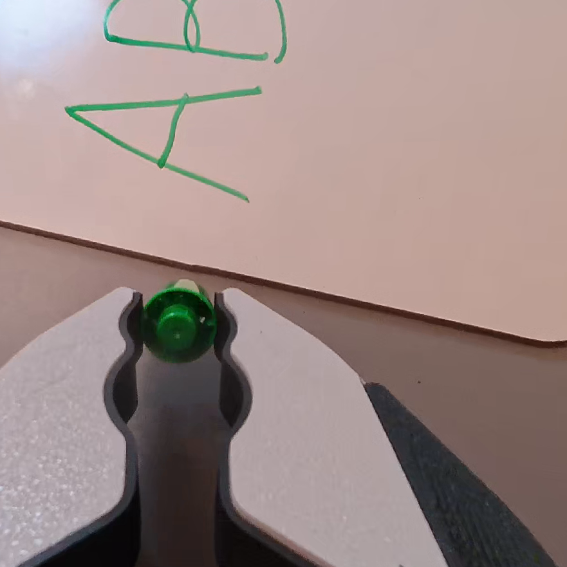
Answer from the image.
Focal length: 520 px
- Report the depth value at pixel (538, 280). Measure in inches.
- Approx. 6.9 in.
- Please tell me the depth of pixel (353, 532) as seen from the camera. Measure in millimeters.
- Approx. 69 mm.
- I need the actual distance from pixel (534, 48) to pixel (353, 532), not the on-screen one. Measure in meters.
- Approx. 0.201 m.
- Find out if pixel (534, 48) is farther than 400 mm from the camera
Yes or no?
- No.
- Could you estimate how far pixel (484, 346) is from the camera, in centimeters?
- Approx. 16.7 cm.
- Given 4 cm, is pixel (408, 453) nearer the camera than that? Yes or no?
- No.
